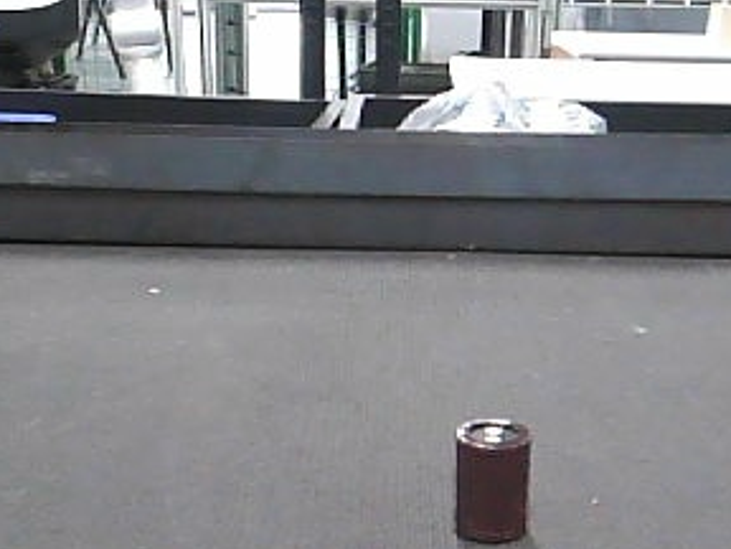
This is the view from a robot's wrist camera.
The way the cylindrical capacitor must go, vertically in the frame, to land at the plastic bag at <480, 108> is up.
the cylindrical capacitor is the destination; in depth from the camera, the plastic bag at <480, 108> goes closer
